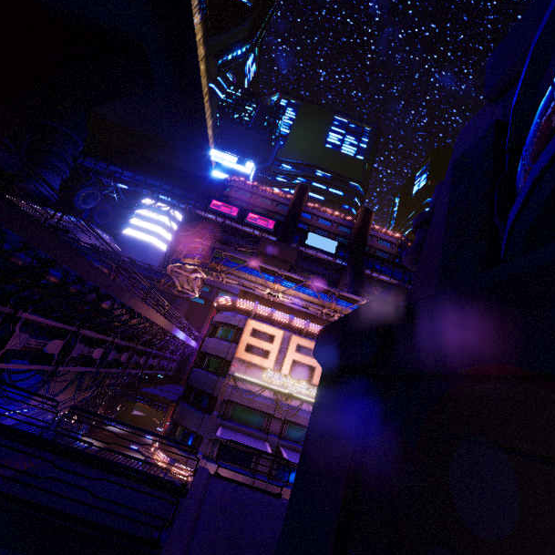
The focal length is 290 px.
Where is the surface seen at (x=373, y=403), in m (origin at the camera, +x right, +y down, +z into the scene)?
(1.53, 2.00, 4.66)

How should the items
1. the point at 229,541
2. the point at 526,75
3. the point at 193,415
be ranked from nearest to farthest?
1. the point at 526,75
2. the point at 229,541
3. the point at 193,415

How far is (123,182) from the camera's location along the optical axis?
59.1 metres

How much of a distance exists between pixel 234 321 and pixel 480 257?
23.8m

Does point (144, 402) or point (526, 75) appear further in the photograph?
point (144, 402)

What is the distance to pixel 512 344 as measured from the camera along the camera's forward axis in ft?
7.71

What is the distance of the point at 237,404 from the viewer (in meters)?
25.3

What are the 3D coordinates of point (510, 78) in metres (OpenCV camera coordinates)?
(6.05, -5.16, 7.38)

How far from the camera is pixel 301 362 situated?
24.8 m

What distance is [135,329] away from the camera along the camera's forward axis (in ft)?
76.5

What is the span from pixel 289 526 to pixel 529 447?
18.9 ft

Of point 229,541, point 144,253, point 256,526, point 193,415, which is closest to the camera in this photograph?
point 229,541

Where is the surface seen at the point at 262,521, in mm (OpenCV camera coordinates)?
(-420, 7063, 8582)

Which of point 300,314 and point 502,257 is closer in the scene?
point 502,257

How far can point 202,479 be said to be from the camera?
9.82m

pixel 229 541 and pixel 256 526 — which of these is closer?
pixel 229 541

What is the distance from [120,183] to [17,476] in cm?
6196

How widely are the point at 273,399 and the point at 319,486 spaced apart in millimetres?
21095

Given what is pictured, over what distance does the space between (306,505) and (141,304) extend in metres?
17.1

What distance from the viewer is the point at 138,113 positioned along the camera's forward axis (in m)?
73.8

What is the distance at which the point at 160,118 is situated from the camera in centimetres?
7277

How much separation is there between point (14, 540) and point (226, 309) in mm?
22229

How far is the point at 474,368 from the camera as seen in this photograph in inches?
105
